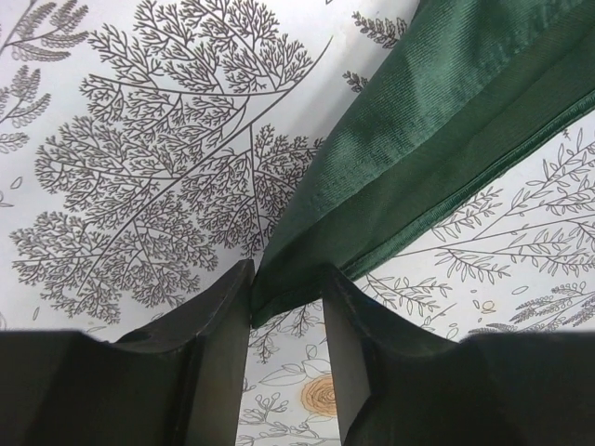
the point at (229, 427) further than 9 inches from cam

no

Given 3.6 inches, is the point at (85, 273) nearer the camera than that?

no

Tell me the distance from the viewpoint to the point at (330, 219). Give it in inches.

approx. 5.0 inches

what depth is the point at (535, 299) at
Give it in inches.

approx. 7.2 inches

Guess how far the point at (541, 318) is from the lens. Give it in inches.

approx. 7.5 inches

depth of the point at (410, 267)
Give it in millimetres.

approx. 167 millimetres

